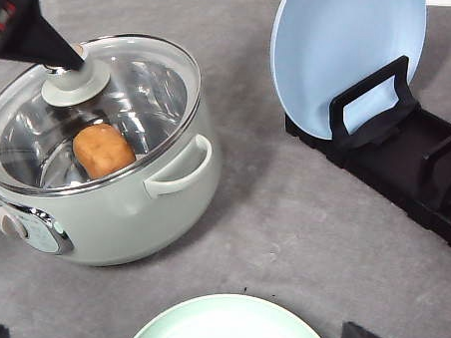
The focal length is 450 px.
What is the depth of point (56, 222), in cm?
42.3
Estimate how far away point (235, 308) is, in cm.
41.9
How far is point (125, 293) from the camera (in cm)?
47.9
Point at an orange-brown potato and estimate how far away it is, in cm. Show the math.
Location: (101, 149)
Opposite edges: (80, 163), (122, 136)
Apparent size = sqrt((122 - 80)^2 + (163 - 136)^2) = 50 px
True size: about 5.5 cm
Depth = focal length * true size / apparent size = 450 * 5.5 / 50 = 49.5 cm
